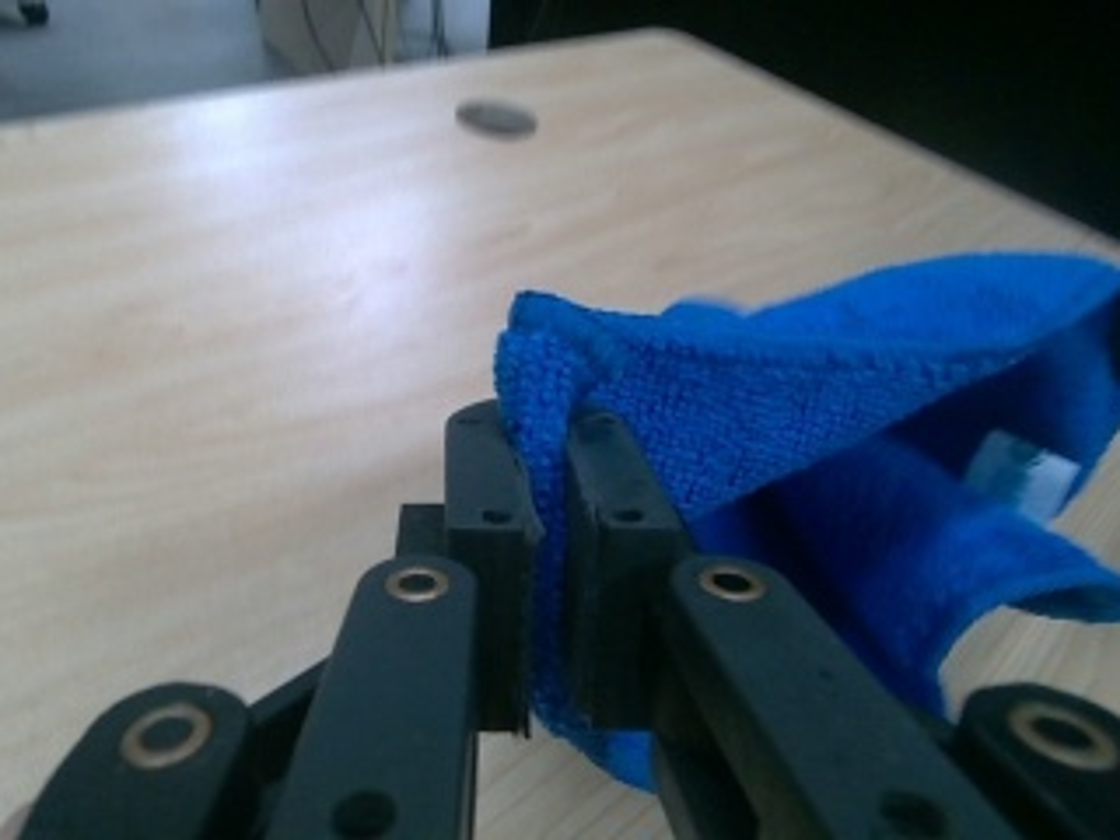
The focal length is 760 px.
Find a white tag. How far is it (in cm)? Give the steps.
Position in the image: (1020, 474)
Opposite edges: (978, 453), (1066, 497)
Apparent span = sqrt((1066 - 978)**2 + (497 - 453)**2) = 98 px
True span ~ 2.1 cm
Depth = focal length * true span / apparent span = 760 * 2.1 / 98 = 16.3 cm
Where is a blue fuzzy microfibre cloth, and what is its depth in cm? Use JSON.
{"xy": [862, 495], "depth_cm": 16.8}
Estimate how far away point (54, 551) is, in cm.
21.1
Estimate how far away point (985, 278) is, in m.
0.167
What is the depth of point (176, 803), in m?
0.052
